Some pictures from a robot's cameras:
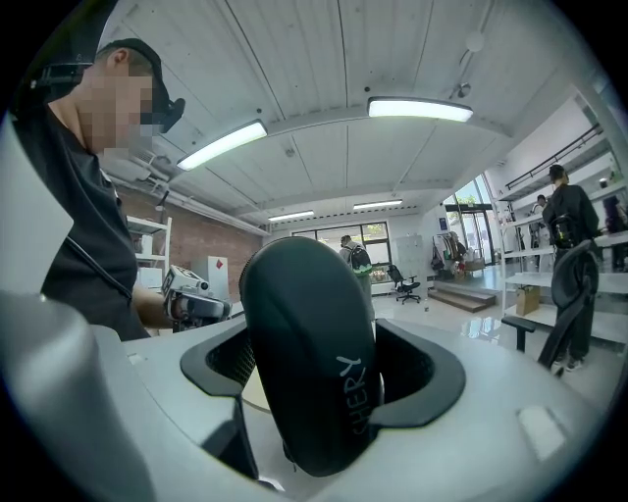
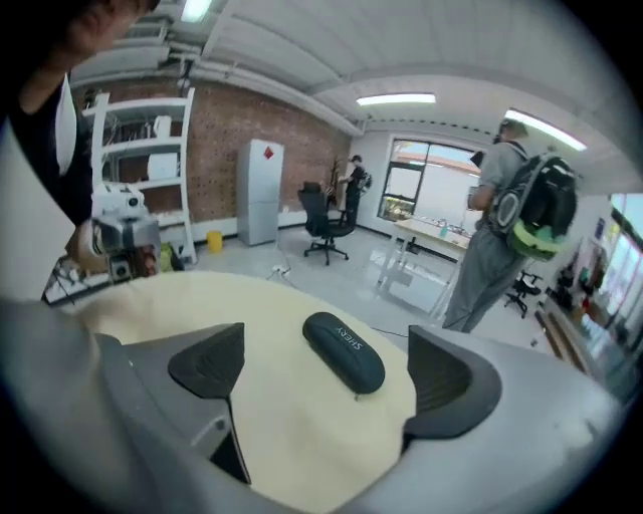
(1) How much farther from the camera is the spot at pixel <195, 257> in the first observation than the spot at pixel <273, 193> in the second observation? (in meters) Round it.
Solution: 0.4 m
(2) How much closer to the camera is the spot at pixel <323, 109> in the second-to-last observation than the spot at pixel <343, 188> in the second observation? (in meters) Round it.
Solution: 2.5 m
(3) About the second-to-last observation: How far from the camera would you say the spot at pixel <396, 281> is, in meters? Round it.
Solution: 3.9 m
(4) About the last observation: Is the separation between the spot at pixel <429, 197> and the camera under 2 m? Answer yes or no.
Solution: no
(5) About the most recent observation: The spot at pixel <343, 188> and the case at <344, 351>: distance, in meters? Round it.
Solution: 4.1 m
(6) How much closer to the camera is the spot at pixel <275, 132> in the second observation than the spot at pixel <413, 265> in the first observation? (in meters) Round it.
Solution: 2.0 m
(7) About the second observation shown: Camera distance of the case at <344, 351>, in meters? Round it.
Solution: 0.2 m
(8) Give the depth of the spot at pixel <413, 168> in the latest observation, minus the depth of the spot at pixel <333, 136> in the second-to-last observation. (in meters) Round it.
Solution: 1.4 m
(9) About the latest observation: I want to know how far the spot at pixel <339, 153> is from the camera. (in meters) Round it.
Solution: 3.6 m
